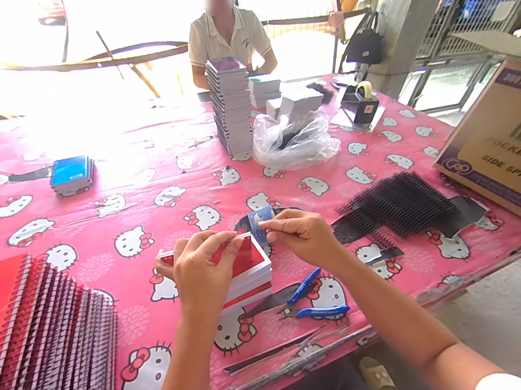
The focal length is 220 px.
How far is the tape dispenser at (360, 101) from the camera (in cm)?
92.9
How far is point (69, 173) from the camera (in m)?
0.632
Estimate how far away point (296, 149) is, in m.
0.694
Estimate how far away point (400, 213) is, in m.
0.546
